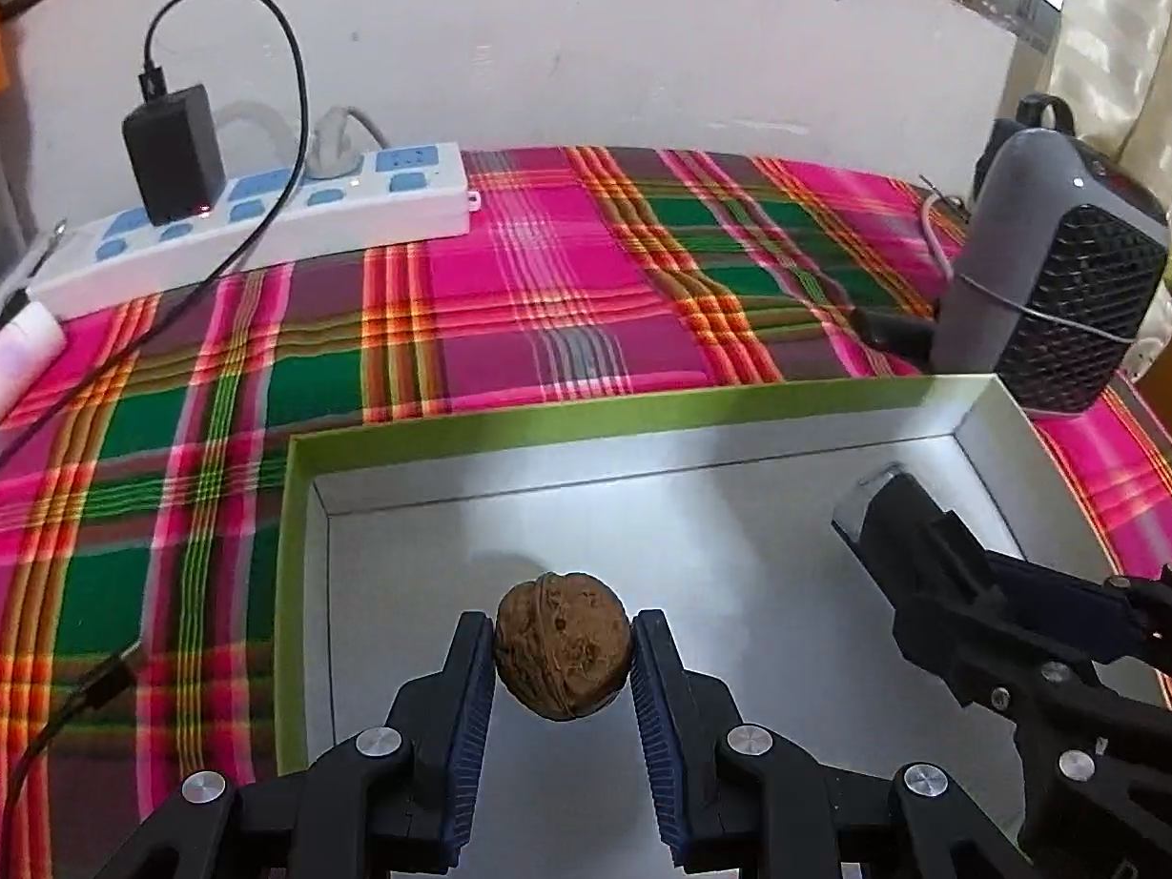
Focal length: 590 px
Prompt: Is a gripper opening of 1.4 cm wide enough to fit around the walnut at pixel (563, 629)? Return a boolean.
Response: false

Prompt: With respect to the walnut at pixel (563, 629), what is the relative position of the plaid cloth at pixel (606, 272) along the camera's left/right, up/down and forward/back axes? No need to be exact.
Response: right by 2 cm, up by 12 cm, forward by 15 cm

